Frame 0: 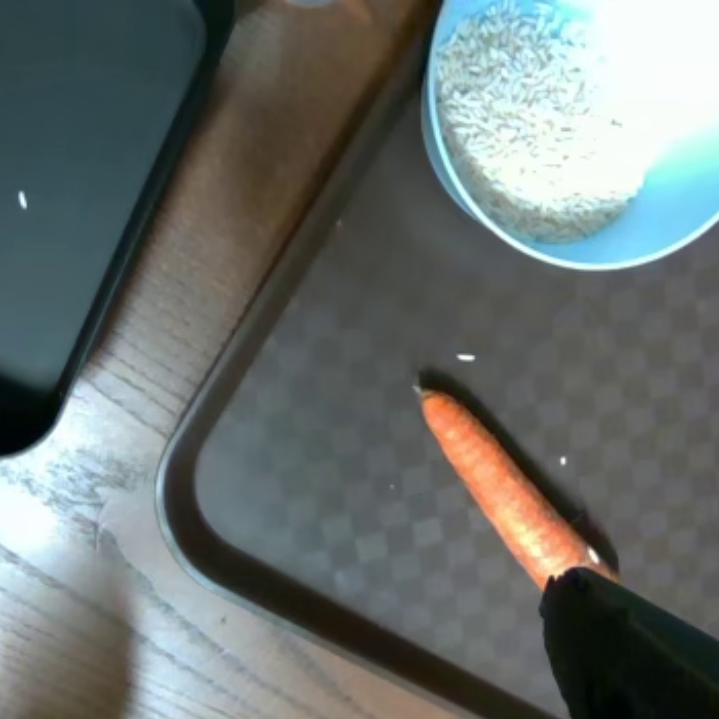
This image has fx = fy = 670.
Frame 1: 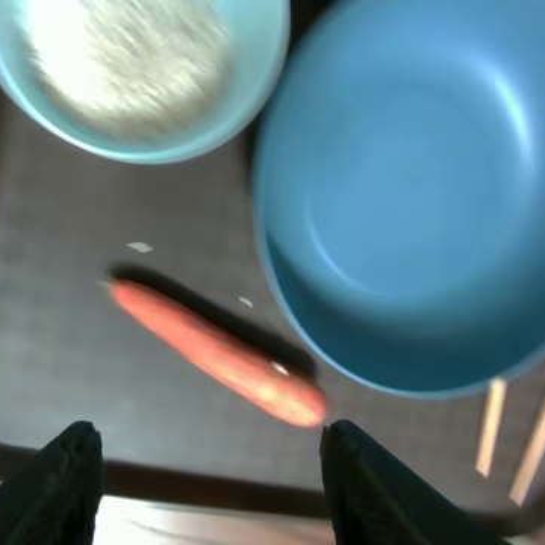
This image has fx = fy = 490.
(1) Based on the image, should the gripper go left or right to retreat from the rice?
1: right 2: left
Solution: 1
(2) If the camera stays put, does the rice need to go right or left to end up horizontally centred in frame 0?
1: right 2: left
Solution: 2
